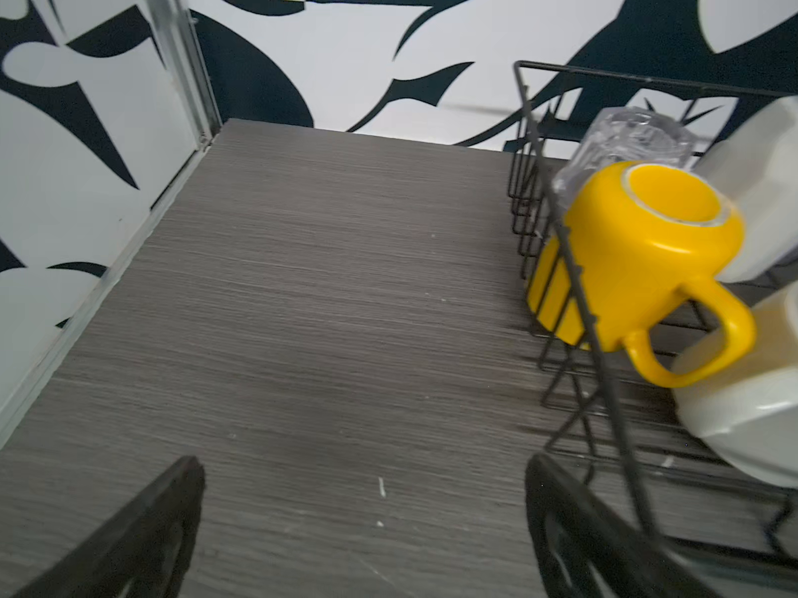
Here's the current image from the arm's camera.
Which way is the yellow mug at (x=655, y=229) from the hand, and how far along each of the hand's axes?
The yellow mug at (x=655, y=229) is 145 mm to the right, 39 mm up and 94 mm forward.

